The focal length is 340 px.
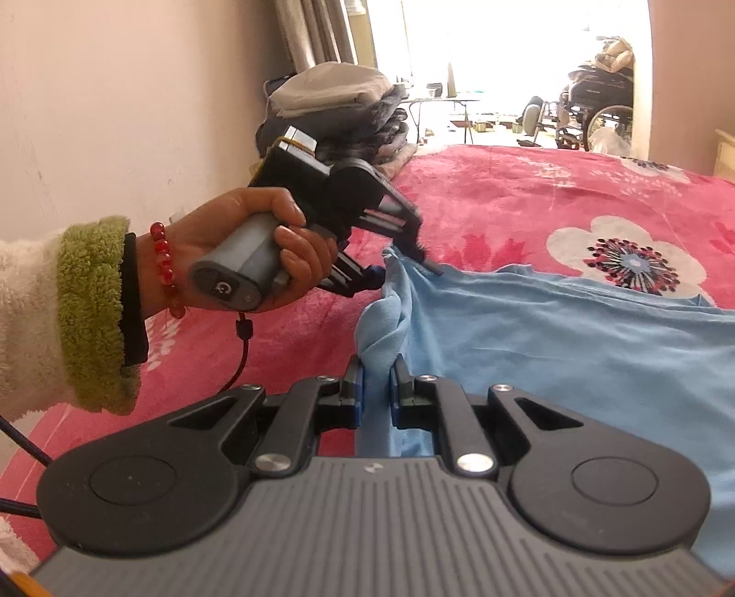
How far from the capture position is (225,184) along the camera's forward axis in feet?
4.648

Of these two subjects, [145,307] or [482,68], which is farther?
[482,68]

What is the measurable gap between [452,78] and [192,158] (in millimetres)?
1830

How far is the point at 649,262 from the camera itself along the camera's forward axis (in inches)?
13.62

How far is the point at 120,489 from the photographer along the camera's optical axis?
0.041 meters

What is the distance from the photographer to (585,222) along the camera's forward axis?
0.444m

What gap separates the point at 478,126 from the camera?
9.586 feet

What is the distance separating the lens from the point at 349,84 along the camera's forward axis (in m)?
0.613

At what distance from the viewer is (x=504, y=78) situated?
8.880 ft

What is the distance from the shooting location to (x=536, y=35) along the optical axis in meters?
2.308

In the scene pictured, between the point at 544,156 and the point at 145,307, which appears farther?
the point at 544,156

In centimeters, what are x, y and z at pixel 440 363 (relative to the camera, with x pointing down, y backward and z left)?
(6.3, -28.5, -5.5)

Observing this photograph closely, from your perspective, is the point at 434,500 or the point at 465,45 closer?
the point at 434,500

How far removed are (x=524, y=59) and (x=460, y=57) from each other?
2.069ft

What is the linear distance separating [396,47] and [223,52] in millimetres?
1533

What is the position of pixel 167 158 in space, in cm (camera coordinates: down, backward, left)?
(-50.7, -109.3, 81.1)

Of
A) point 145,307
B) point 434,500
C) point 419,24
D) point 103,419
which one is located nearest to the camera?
point 434,500

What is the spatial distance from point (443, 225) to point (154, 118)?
1.207 metres

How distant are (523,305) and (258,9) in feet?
6.733

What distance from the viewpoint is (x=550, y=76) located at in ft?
8.202

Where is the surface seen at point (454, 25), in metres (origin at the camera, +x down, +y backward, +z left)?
(-2.515, -2.507, -0.750)

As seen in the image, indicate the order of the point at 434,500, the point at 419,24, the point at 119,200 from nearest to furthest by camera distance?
1. the point at 434,500
2. the point at 119,200
3. the point at 419,24

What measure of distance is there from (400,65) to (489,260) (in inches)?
101.40
